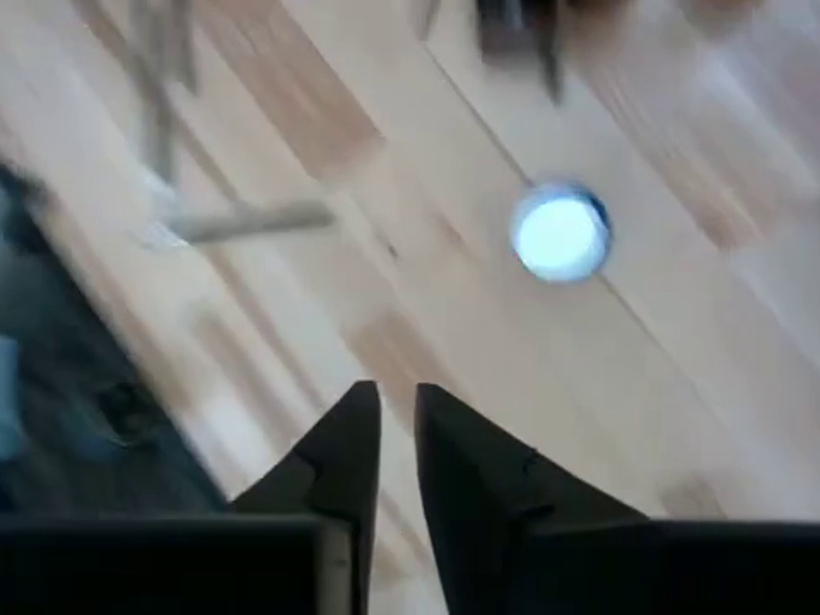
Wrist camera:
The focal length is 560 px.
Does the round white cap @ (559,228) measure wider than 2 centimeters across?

yes

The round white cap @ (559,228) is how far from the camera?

approx. 17.5 centimeters

